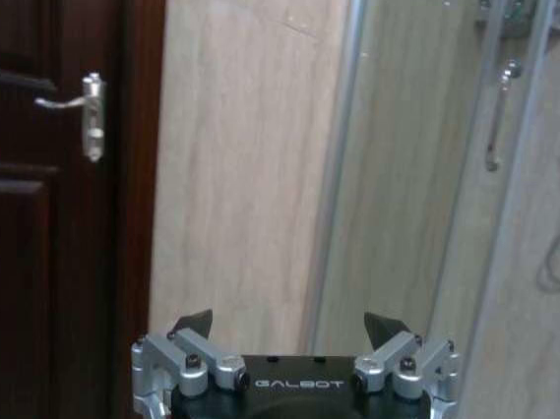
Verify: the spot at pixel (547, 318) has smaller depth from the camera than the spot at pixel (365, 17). no
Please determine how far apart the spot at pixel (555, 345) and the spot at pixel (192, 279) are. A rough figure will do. The distance from the spot at pixel (555, 345) to the spot at pixel (192, 279) is 1287 mm.
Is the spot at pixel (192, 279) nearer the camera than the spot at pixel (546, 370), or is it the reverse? Between the spot at pixel (546, 370) and the spot at pixel (192, 279), the nearer to the camera turns out to be the spot at pixel (192, 279).
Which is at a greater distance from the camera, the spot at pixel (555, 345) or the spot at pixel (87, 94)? Measured from the camera, the farther of the spot at pixel (555, 345) and the spot at pixel (87, 94) is the spot at pixel (555, 345).
